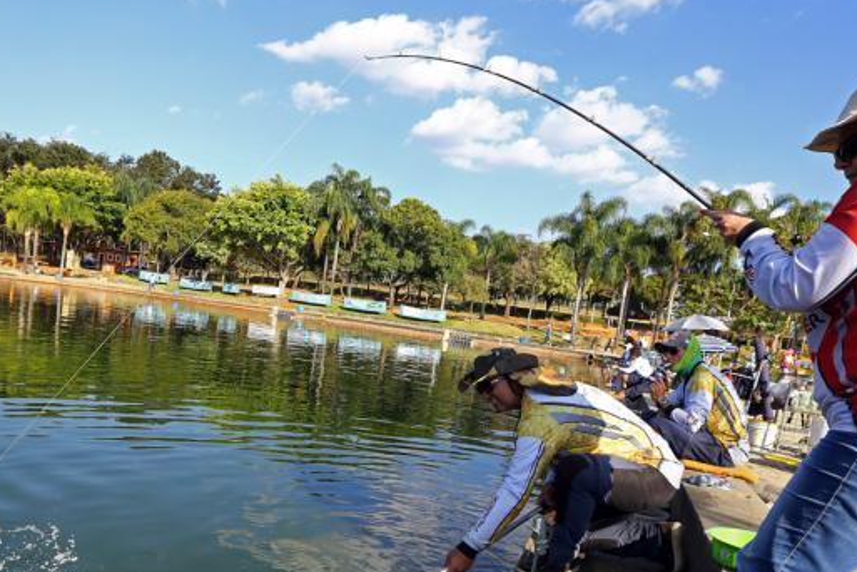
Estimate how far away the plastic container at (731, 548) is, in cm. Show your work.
Edge pixels: (705, 533), (756, 533)
Actual size: about 28.7 cm
Size in pixels = 756 - 705 = 51 px
Focal length: about 720 px
Distance from the camera = focal length * actual size / size in pixels = 720 * 28.7 / 51 = 405.2 cm
